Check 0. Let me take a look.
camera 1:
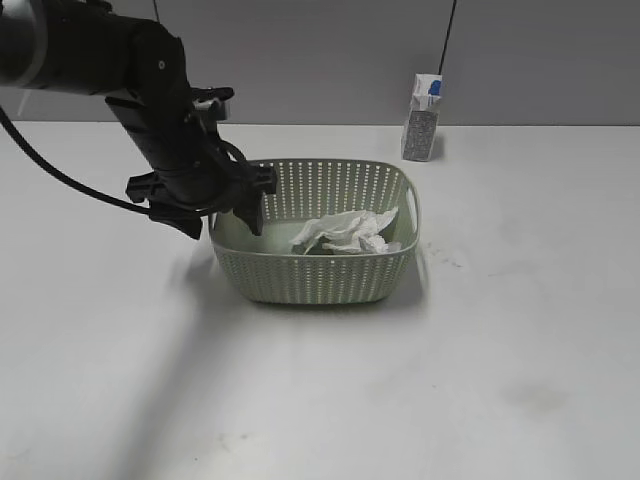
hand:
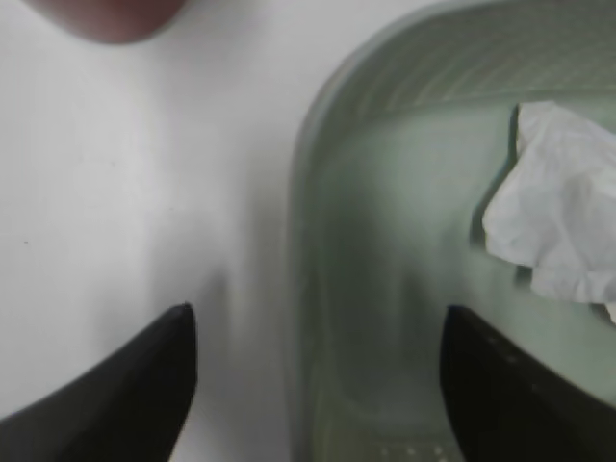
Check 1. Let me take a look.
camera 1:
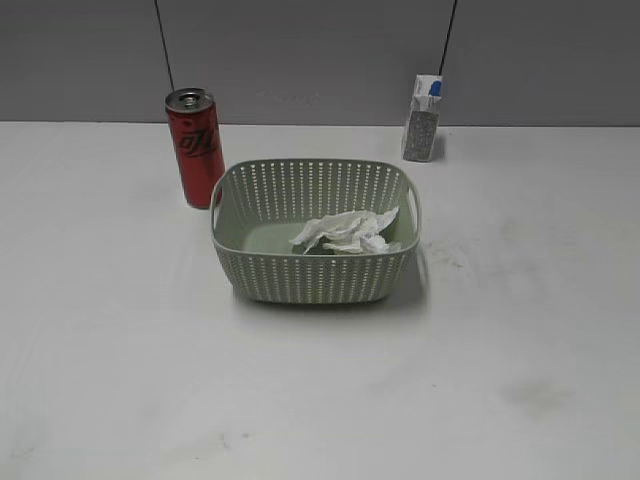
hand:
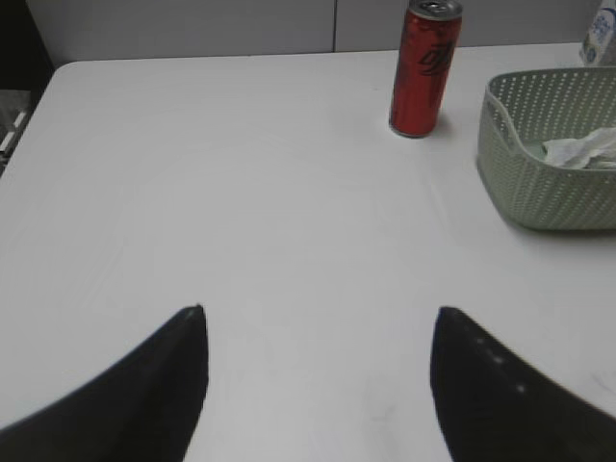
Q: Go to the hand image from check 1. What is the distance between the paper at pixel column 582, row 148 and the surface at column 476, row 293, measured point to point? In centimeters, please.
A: 20.7 centimetres
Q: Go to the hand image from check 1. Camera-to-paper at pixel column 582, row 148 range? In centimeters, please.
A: 48.9 centimetres
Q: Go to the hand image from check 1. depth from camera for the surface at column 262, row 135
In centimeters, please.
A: 55.8 centimetres
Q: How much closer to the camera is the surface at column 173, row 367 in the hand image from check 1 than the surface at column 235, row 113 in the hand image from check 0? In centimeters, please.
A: 6.2 centimetres
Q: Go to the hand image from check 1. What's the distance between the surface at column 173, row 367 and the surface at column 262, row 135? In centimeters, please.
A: 48.2 centimetres
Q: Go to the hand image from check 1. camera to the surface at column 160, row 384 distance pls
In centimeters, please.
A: 8.8 centimetres
